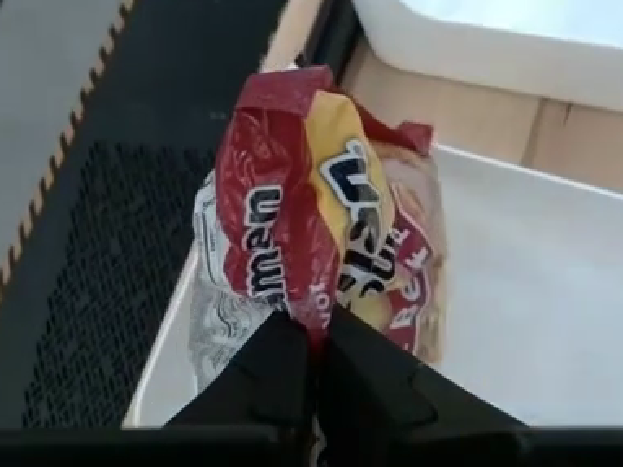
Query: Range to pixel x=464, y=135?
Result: roughly 10.1 inches
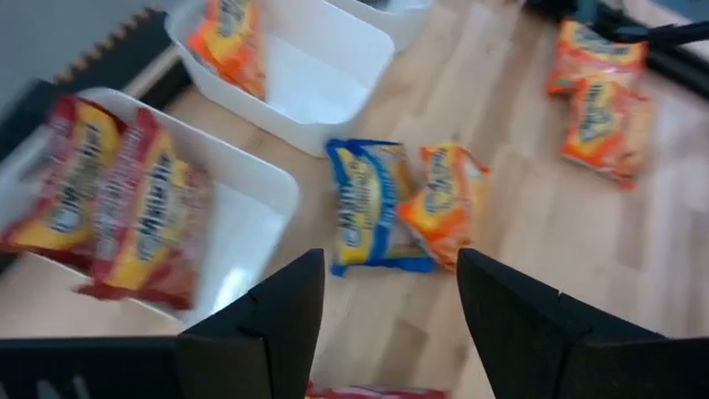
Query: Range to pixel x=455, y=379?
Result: roughly 13.5 inches
